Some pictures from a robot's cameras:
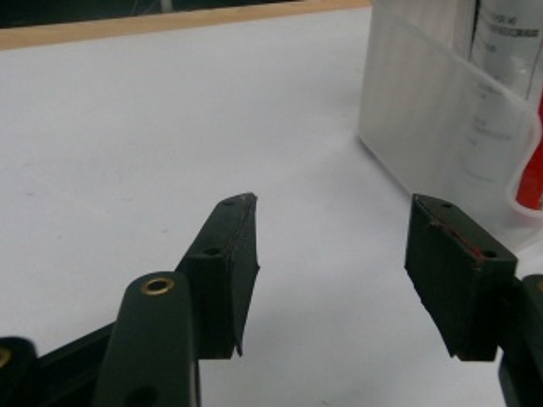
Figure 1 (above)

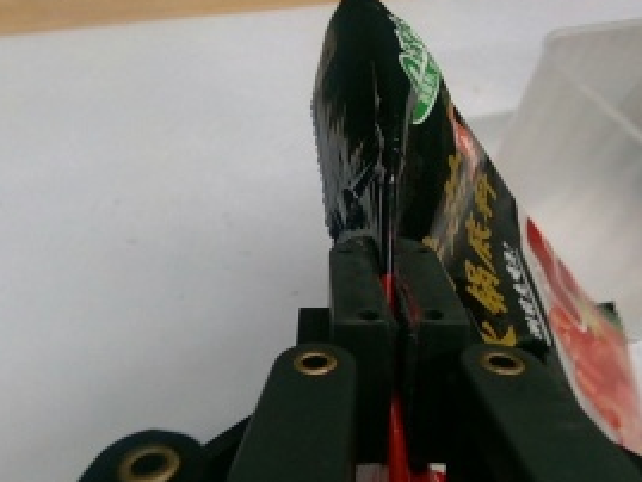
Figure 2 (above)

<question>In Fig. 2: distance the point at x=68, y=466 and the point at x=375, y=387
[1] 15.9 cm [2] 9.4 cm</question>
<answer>1</answer>
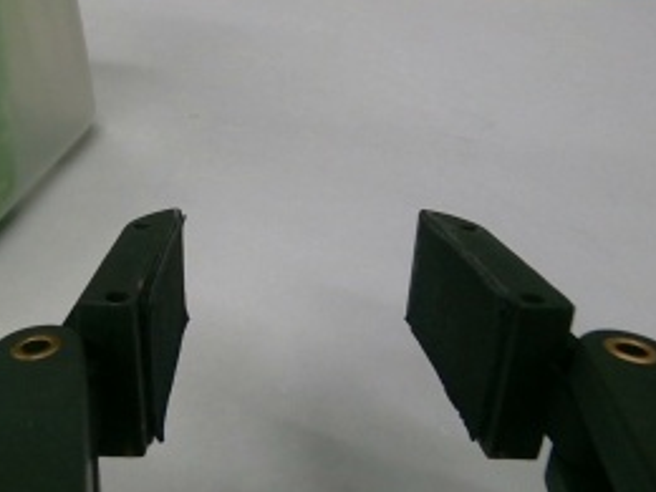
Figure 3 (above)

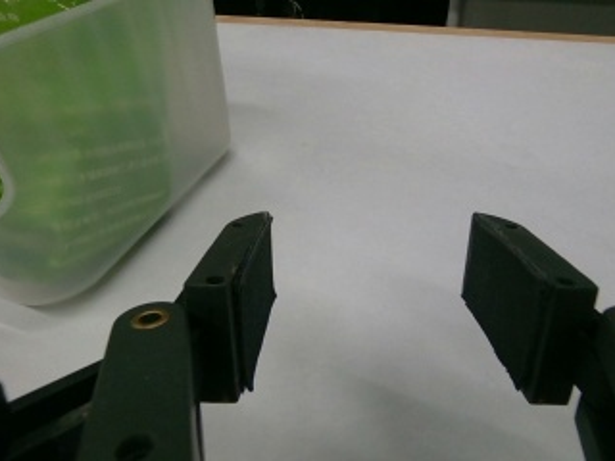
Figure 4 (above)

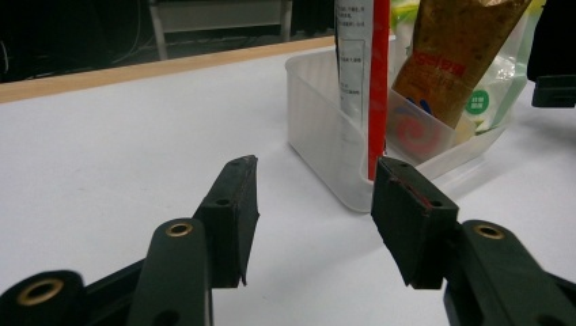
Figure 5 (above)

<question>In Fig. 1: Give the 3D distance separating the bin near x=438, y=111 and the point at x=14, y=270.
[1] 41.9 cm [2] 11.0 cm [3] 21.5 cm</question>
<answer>3</answer>
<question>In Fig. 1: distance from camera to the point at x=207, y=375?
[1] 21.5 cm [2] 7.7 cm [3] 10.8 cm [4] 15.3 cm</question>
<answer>4</answer>
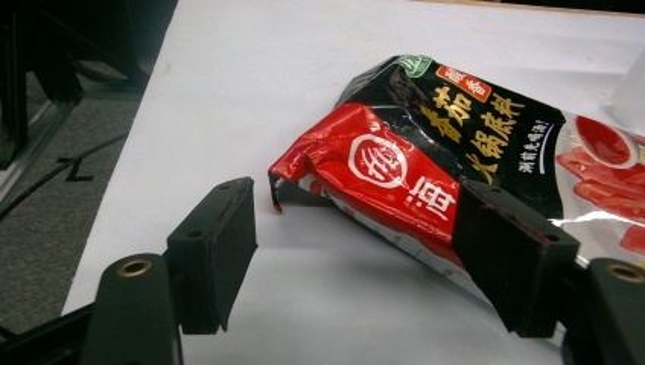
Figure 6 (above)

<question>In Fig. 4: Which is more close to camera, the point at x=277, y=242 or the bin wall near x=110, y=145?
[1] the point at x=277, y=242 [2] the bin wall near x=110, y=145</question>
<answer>2</answer>
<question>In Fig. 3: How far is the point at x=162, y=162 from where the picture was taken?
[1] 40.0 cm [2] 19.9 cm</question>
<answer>2</answer>
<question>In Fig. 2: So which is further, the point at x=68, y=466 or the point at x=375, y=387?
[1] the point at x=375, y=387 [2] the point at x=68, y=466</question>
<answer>2</answer>
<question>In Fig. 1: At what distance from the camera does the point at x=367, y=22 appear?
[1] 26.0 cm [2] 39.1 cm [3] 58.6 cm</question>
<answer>2</answer>
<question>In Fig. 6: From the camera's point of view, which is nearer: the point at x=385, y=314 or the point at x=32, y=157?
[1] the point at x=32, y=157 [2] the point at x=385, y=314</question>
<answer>2</answer>
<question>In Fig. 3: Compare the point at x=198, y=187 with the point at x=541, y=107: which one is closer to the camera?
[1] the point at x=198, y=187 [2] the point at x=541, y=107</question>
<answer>1</answer>
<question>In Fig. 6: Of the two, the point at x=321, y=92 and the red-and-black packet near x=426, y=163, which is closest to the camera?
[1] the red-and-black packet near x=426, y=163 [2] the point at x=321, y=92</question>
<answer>1</answer>
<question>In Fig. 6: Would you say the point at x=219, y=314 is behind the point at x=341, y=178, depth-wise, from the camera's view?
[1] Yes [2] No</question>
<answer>2</answer>
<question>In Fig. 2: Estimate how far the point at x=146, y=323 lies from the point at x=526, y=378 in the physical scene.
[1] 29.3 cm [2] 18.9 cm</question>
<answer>2</answer>
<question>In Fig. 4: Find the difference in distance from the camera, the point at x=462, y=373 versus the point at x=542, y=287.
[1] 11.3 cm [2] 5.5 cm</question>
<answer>2</answer>
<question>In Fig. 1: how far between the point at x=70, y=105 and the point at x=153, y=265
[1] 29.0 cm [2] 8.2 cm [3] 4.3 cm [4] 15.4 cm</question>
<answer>4</answer>
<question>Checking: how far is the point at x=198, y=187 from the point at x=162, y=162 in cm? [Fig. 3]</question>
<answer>2.2 cm</answer>
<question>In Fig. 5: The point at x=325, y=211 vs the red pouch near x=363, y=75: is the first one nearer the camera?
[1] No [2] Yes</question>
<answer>1</answer>
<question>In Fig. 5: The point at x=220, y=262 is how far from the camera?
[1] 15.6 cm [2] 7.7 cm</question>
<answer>2</answer>
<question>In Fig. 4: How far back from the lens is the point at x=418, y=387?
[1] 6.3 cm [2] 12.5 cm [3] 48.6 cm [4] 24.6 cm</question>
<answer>2</answer>
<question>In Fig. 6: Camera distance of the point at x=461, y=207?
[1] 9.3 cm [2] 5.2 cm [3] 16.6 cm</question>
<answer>1</answer>
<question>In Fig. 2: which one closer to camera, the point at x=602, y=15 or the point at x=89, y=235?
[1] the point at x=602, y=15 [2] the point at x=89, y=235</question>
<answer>2</answer>
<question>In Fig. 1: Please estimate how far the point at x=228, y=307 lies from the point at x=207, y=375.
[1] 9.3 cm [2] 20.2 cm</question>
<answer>1</answer>
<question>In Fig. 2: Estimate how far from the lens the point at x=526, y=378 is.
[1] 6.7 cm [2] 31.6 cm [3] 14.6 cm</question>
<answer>1</answer>
